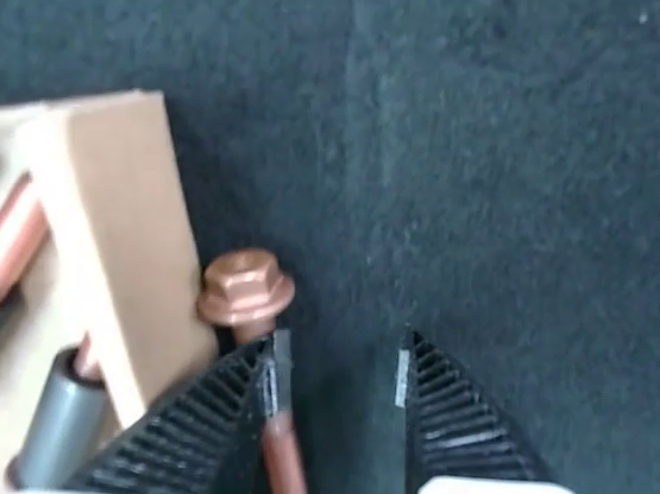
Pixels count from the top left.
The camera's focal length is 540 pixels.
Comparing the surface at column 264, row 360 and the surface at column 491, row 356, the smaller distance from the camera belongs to the surface at column 264, row 360.
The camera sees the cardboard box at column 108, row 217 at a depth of 10.4 centimeters.
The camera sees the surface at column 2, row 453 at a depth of 16.7 centimeters.
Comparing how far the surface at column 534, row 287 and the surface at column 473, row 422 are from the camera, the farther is the surface at column 534, row 287.
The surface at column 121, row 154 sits 10.8 centimeters from the camera.
